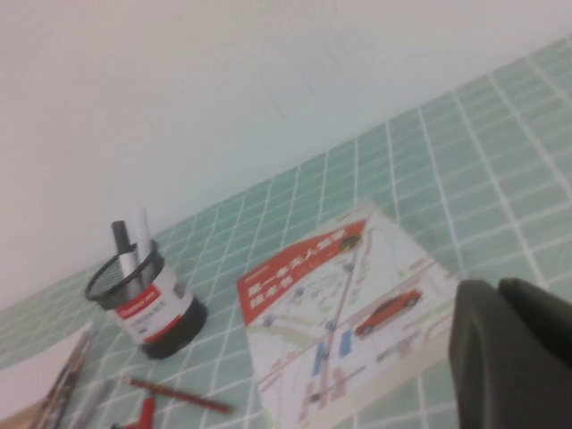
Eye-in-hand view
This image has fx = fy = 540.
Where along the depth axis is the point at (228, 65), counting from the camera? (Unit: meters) Approximately 0.753 m
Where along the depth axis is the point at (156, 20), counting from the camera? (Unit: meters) Approximately 0.733 m
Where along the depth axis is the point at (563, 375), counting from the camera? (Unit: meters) Approximately 0.068 m
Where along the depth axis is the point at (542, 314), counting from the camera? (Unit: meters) Approximately 0.094 m
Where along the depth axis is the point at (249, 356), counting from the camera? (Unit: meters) Approximately 0.480 m
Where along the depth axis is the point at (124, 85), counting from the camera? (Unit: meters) Approximately 0.789 m
